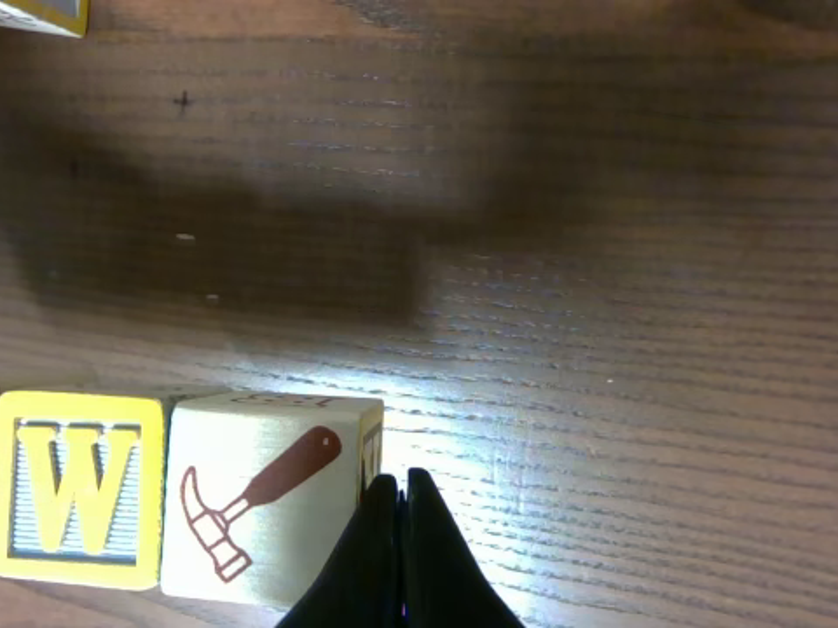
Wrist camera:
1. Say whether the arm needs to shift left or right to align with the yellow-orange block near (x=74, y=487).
left
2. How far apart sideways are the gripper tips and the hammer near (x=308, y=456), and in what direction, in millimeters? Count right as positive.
-11
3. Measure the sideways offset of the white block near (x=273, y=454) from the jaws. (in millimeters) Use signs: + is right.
-16
